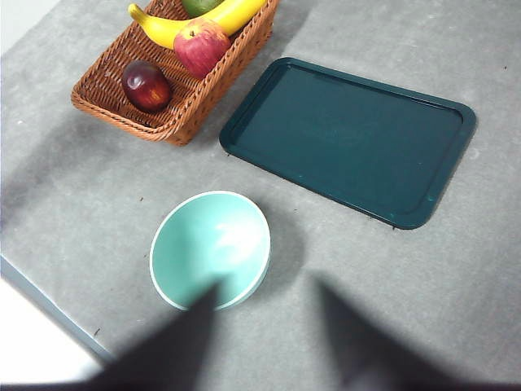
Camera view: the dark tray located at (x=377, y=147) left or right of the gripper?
right
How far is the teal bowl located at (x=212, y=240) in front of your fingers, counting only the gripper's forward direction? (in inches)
10.1
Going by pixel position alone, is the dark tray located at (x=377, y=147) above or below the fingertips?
above
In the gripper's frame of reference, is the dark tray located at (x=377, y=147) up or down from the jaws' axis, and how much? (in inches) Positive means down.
1.1
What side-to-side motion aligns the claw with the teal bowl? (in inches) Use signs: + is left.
2.4
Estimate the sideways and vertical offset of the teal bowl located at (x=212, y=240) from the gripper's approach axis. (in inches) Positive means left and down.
[2.4, 4.8]
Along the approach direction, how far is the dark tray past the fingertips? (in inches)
11.7
